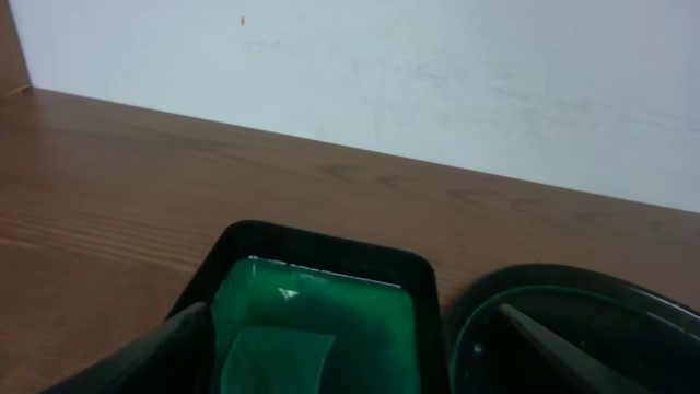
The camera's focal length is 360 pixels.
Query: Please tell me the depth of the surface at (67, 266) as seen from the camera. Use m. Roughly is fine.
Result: Maybe 0.30 meters.
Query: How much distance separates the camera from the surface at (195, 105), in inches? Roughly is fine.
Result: The surface at (195, 105) sits about 24 inches away.
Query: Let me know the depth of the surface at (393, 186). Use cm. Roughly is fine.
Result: Close to 52 centimeters.
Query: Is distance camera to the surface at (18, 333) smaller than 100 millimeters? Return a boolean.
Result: False
